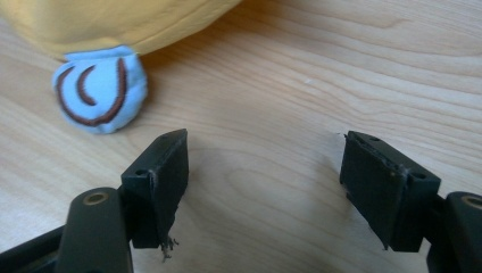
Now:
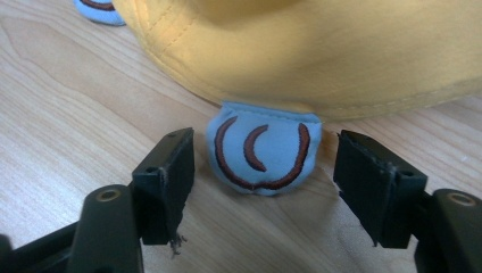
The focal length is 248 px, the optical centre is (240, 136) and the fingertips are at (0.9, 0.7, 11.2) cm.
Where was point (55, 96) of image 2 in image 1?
out of view
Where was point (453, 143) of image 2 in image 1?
[298, 69]
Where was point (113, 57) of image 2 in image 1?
out of view
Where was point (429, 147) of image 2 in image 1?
[276, 75]
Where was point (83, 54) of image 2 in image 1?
out of view
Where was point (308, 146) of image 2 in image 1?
[126, 75]
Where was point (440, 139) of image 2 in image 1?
[287, 67]
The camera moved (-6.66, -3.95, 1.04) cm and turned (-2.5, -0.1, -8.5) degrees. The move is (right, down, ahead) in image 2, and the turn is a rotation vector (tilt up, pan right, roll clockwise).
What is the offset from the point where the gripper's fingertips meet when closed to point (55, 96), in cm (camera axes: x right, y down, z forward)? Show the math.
In image 1: out of view, so can't triangulate
Estimated depth ≈ 11.9 cm
Right of the camera = (x - centre x) × depth / focal length = (55 - 240) × 11.9 / 248 = -8.9 cm
Down from the camera = (y - centre y) × depth / focal length = (96 - 136) × 11.9 / 248 = -1.9 cm
From the fingertips = (right, down, depth) - fingertips = (-8.9, -1.9, 11.9) - (0.9, 0.7, 11.2) = (-9.8, -2.6, 0.7) cm
Would closing now pinch that exact spot? no
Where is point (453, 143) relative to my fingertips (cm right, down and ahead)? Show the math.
In image 1: (298, 69)
Lens distortion: small
Without the rotation = (298, 69) rotated by (2.5, 0.1, 8.5) degrees = (309, 67)
Disparity in x = 309 - 453 = -144 px
Pixels from centre = 309 - 240 = 69 px
Depth = (focal length × move right - pixels from centre × move ahead) / disparity = (248 × (-6.66) - 69 × 1.04) / (-144) = (-1651.68 - 71.76) / (-144) = -1723.44 / (-144) = 12.0 cm
Right of the camera = (x - centre x) × depth / focal length = (453 - 240) × 12.0 / 248 = 10.3 cm
Down from the camera = (y - centre y) × depth / focal length = (143 - 136) × 12.0 / 248 = 0.3 cm
From the fingertips = (right, down, depth) - fingertips = (10.3, 0.3, 12.0) - (0.9, 0.7, 11.2) = (9.4, -0.4, 0.8) cm
Would closing now pinch that exact spot? no
